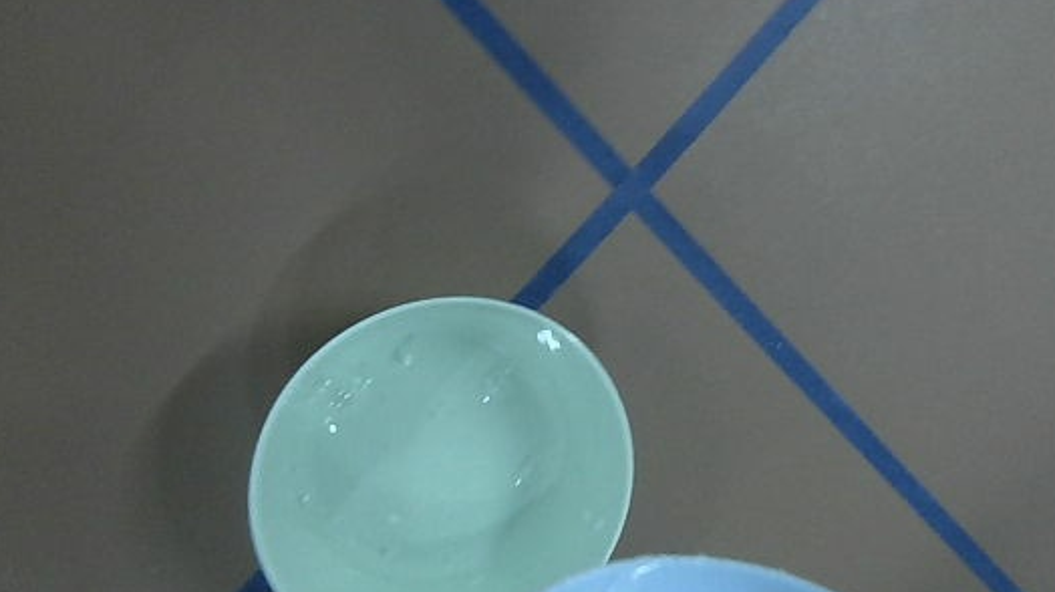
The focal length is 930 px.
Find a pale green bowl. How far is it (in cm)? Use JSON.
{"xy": [443, 462], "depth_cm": 33.3}
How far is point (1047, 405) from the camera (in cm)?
41.7
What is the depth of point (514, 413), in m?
0.336
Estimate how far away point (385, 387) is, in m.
0.321
